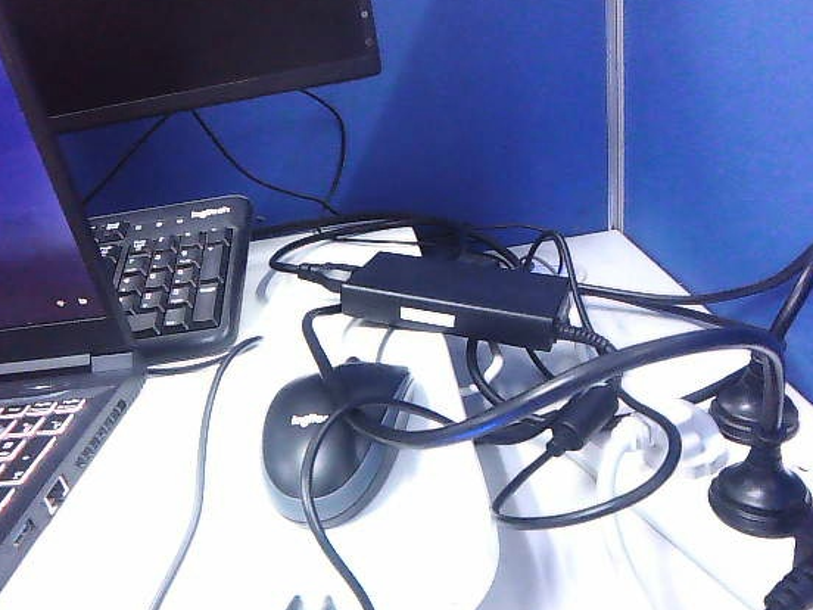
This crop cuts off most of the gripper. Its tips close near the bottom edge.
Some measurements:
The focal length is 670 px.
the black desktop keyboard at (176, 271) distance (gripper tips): 16 in
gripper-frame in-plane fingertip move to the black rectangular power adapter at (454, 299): 2 in to the right, then 4 in down
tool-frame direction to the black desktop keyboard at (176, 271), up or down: down
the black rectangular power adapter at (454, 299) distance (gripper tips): 12 in
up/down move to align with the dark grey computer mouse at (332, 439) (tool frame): 4 in down
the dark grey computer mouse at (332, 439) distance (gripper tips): 7 in
